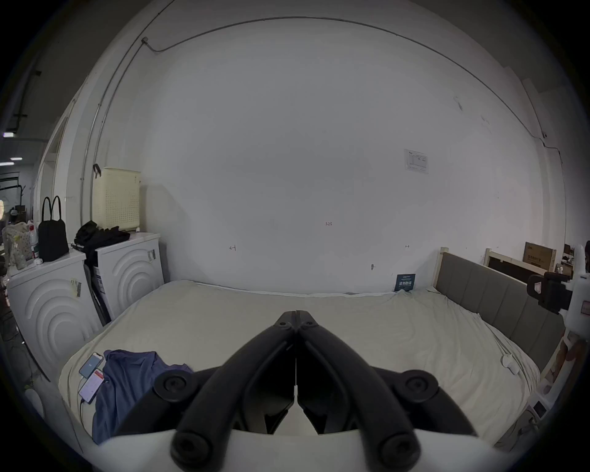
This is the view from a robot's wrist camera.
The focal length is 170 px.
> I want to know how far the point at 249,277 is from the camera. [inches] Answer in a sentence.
The point at 249,277 lies at roughly 47 inches from the camera.
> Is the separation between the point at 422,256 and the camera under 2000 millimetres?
Yes
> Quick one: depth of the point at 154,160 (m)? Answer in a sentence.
In this image, the depth of the point at 154,160 is roughly 1.08 metres.
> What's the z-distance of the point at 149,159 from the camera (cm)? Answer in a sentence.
The range from the camera to the point at 149,159 is 108 centimetres.
